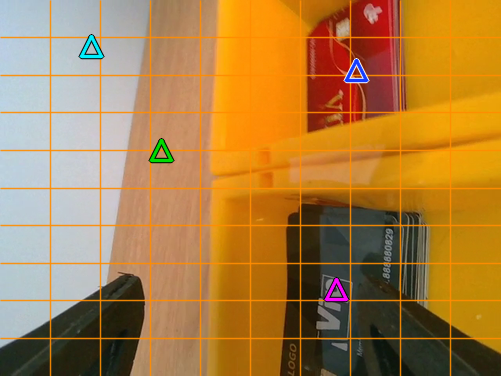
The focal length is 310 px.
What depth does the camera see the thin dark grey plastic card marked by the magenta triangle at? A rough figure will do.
14 cm
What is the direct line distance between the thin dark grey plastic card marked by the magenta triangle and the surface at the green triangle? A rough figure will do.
25 cm
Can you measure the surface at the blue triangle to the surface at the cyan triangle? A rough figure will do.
32 cm
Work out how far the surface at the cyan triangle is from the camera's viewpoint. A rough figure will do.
35 cm
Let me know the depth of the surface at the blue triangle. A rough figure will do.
17 cm
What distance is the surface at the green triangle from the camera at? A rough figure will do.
33 cm
